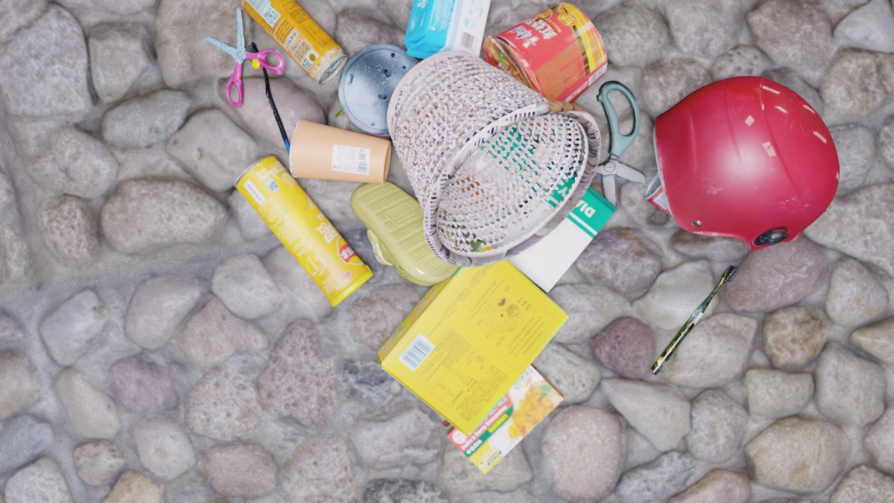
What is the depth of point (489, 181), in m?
0.873
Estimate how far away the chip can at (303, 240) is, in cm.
86.6
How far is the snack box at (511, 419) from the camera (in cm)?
89.9
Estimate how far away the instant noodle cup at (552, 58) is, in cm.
81.8
